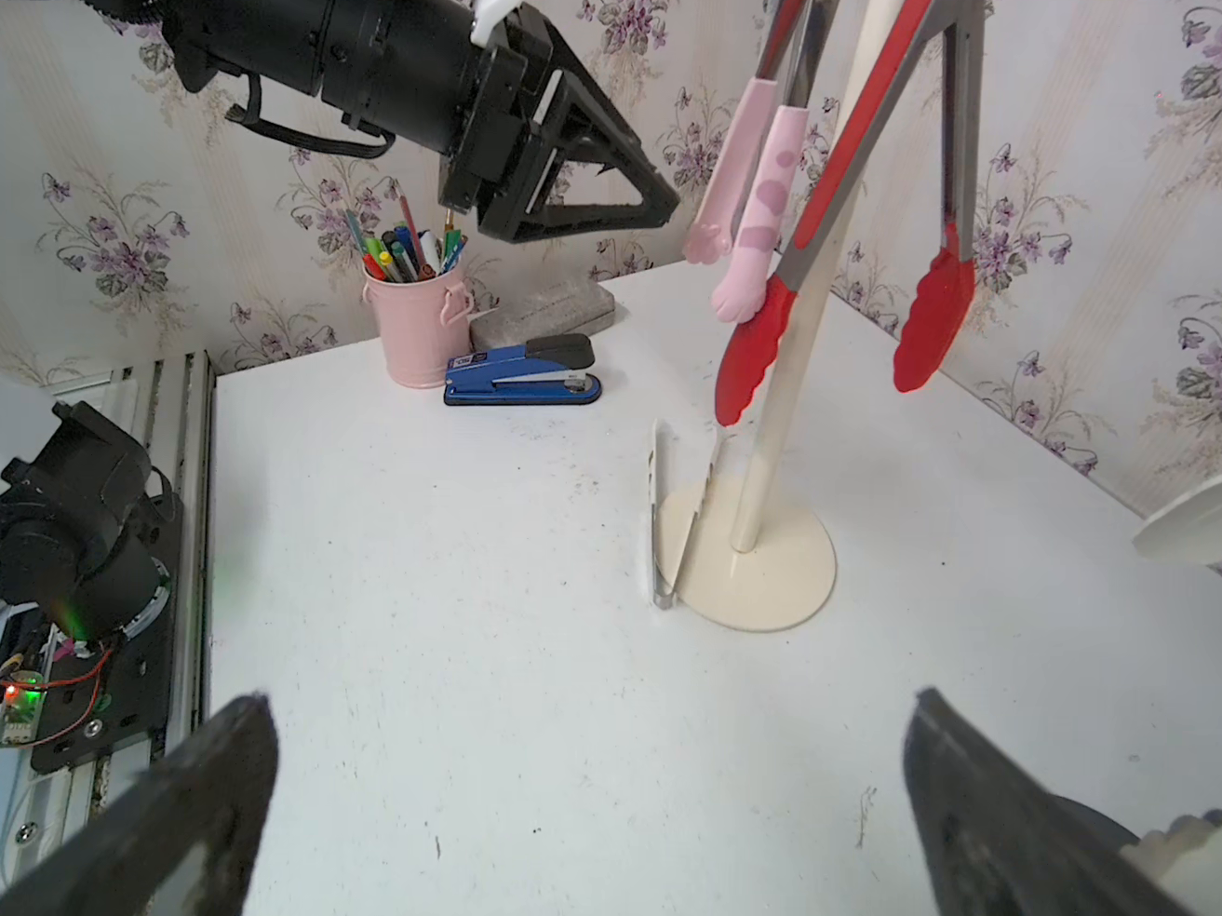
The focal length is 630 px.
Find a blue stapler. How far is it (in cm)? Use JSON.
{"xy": [537, 370], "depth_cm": 61.5}
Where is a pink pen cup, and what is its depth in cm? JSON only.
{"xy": [419, 313], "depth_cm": 59.2}
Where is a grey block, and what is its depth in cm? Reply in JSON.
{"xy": [574, 308], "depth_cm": 70.1}
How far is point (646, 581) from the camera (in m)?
0.47
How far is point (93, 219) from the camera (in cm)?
59.4
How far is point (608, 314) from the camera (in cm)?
71.8
